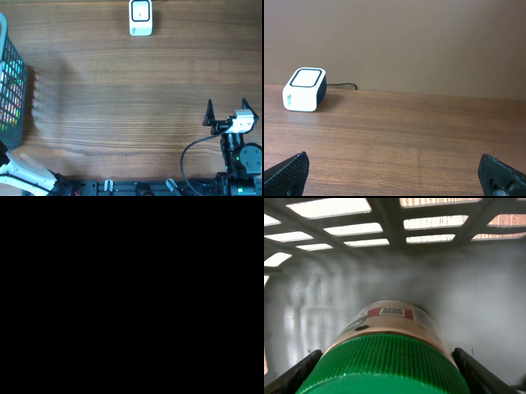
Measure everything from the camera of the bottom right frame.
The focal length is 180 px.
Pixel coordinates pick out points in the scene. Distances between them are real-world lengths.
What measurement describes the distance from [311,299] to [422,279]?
0.293ft

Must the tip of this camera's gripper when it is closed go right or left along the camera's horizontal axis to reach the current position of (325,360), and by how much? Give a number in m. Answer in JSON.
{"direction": "left", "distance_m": 0.022}

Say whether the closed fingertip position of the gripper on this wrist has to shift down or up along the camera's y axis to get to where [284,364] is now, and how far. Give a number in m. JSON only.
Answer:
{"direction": "down", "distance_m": 0.025}

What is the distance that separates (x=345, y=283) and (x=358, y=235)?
5.2 centimetres

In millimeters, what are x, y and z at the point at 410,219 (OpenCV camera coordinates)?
(7, -32, 75)

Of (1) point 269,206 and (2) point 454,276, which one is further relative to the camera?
(2) point 454,276

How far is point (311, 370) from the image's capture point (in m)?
0.071

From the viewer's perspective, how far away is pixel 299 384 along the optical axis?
0.062 metres

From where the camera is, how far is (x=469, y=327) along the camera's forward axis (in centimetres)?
12.7

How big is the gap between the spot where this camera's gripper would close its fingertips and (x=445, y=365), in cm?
3.7

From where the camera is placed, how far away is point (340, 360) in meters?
0.060

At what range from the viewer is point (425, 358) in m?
0.063

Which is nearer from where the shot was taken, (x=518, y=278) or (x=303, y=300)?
(x=518, y=278)

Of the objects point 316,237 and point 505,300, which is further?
point 505,300

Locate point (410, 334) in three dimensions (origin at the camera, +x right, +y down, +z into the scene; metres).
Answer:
(0.007, 0.016, 0.074)

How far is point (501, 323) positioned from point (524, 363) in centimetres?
3.3

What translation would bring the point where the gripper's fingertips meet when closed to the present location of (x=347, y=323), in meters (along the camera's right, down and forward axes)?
(-0.034, -0.013, 0.044)

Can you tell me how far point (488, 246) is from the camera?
0.376 ft

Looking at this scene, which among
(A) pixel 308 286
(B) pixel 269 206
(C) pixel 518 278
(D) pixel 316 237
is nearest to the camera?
(B) pixel 269 206

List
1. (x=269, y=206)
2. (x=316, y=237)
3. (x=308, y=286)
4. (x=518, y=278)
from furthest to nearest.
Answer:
(x=308, y=286), (x=518, y=278), (x=316, y=237), (x=269, y=206)

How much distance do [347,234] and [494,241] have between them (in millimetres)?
86

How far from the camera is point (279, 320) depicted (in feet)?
0.472

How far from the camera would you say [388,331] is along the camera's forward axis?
73mm

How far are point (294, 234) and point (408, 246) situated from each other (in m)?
0.065

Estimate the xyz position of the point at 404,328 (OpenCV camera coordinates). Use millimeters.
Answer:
(4, 14, 77)

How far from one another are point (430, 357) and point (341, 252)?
94mm

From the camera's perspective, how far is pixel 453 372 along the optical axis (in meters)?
0.066
